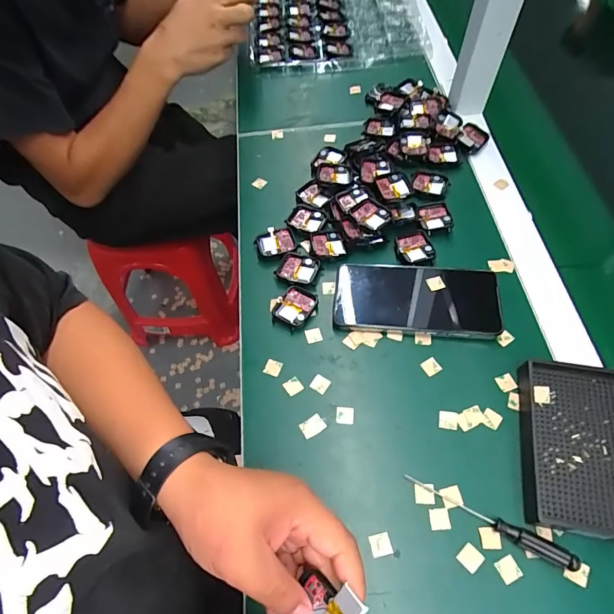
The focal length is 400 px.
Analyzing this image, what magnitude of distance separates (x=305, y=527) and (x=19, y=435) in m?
0.17

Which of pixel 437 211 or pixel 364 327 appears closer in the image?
pixel 364 327

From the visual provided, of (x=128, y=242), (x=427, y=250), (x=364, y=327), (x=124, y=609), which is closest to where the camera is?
(x=124, y=609)

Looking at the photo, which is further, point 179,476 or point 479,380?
point 479,380

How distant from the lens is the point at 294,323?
1.333 feet

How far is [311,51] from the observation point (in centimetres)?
67.1

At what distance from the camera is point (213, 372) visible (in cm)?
116.3

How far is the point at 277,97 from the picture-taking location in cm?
62.6

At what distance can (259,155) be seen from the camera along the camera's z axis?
559 millimetres

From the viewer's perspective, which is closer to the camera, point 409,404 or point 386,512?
point 386,512

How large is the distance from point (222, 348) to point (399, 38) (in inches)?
34.28

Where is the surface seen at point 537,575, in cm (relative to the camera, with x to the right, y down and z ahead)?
(17.3, 20.2, 28.1)

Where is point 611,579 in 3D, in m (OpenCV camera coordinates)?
(0.226, 0.203, 0.278)

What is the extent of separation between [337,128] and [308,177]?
4.18 inches

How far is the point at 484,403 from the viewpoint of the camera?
35.4 cm

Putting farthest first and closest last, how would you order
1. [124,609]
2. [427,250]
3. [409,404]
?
[427,250] → [409,404] → [124,609]

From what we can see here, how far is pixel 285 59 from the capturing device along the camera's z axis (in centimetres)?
66.3

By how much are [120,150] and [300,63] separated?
31.3 centimetres

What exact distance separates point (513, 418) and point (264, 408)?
0.22m

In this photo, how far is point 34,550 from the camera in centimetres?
18.7

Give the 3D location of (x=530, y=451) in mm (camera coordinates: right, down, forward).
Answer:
(186, 121, 322)

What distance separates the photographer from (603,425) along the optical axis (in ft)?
1.06

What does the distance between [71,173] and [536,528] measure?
29.29 inches
